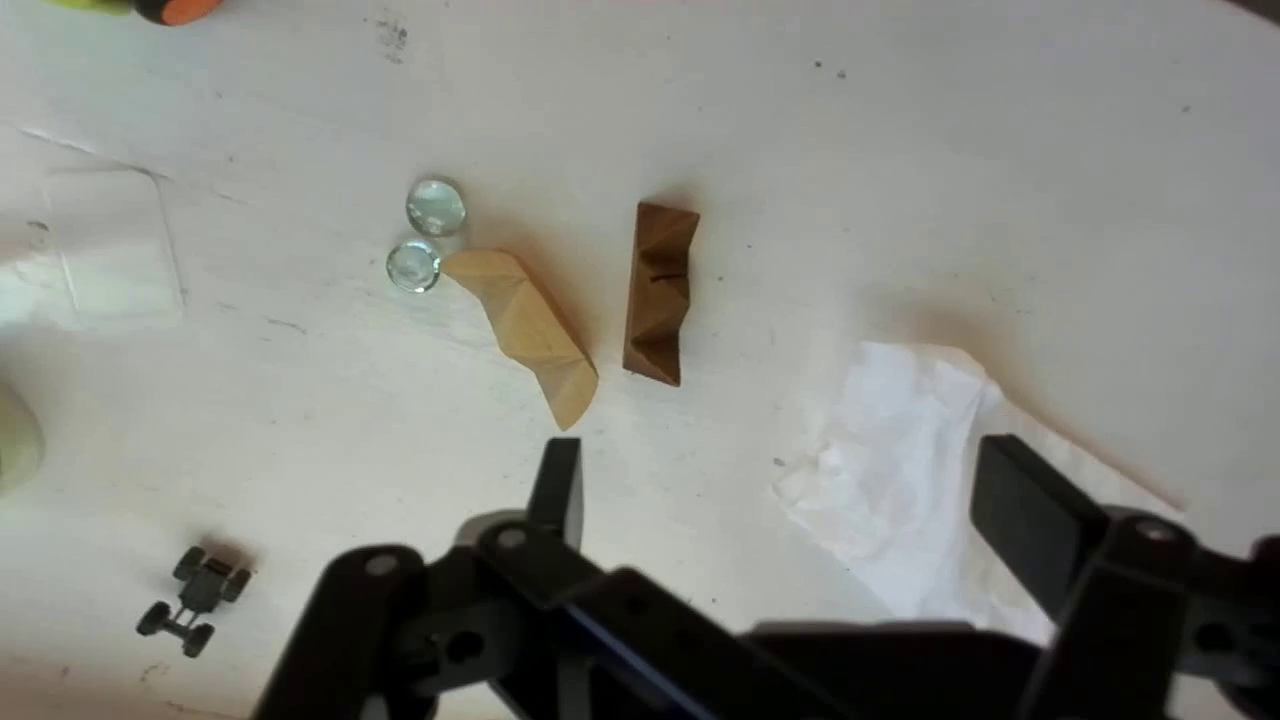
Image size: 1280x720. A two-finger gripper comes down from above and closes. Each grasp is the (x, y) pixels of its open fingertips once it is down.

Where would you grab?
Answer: [[600, 285], [713, 295]]

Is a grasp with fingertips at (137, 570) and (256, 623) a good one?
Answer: Yes

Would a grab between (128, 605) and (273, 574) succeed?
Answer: Yes

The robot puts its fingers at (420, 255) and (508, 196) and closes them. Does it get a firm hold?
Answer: No

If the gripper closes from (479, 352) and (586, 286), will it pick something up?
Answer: Yes

